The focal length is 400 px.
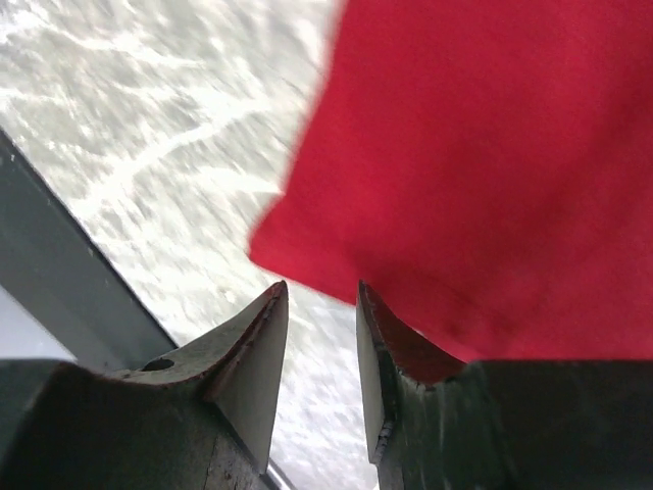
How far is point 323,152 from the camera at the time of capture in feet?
0.537

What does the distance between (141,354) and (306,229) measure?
0.205 meters

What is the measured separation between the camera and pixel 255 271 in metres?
0.221

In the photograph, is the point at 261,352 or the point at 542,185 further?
the point at 542,185

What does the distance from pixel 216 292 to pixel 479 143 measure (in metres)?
0.170

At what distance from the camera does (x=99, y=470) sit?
1.63 inches

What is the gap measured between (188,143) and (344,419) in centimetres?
21.9

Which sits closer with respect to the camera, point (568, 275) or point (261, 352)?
point (261, 352)

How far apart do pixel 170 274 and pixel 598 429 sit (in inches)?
9.57

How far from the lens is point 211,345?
0.088 m

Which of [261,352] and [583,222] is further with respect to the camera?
[583,222]

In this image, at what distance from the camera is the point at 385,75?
0.140 meters

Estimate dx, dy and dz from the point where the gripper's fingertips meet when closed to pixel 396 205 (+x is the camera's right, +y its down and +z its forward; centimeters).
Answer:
(3.1, -3.4, 1.8)

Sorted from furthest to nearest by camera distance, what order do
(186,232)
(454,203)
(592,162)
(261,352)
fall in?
(186,232) > (454,203) > (592,162) > (261,352)

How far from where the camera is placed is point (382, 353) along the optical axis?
3.30 inches

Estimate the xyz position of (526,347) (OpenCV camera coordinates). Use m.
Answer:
(0.090, 0.049, 0.187)

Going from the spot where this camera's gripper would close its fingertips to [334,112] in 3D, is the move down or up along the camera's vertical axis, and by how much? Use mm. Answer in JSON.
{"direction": "up", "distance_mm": 68}

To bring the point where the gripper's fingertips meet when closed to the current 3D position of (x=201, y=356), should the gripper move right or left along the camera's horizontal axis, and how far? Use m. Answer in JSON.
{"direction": "left", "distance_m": 0.022}

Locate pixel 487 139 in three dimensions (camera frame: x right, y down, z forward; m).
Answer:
(0.054, -0.037, 0.142)

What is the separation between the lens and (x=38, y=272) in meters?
0.275

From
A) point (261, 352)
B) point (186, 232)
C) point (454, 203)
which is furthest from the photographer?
point (186, 232)

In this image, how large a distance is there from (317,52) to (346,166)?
0.145 ft

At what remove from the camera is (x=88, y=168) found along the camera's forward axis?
0.208 meters

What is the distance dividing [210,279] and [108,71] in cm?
11.7

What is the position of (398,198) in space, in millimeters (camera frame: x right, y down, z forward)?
(26, -18, 165)

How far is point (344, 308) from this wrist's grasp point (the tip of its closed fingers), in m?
0.074

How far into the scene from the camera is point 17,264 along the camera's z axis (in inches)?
10.87
